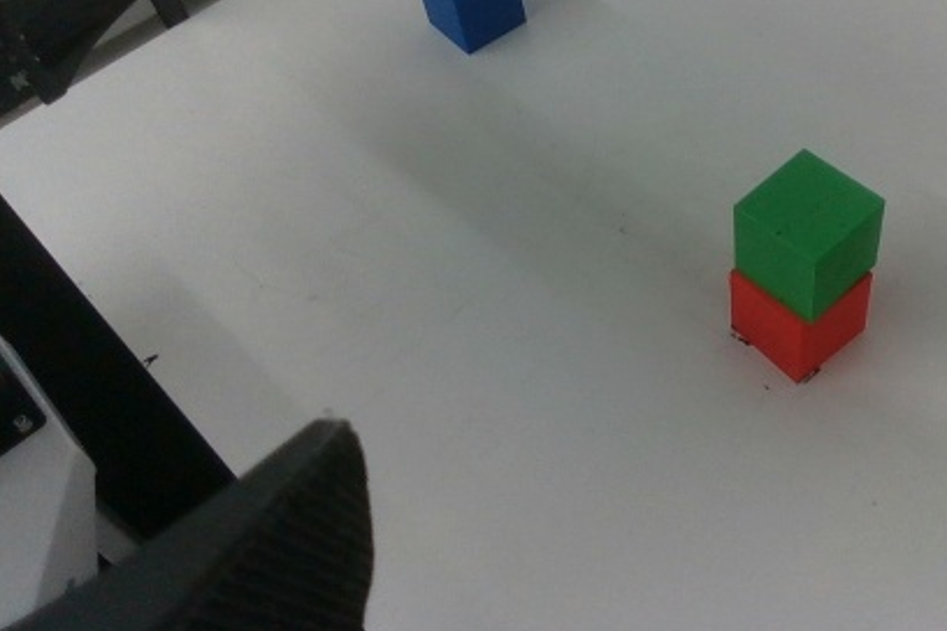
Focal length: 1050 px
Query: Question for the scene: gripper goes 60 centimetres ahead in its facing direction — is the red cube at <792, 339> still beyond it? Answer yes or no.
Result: No.
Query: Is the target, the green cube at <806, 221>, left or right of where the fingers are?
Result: Right.
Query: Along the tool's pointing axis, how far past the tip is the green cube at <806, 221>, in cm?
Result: 33.4 centimetres.
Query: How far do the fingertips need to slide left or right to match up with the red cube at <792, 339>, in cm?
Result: Right 7.1 centimetres.
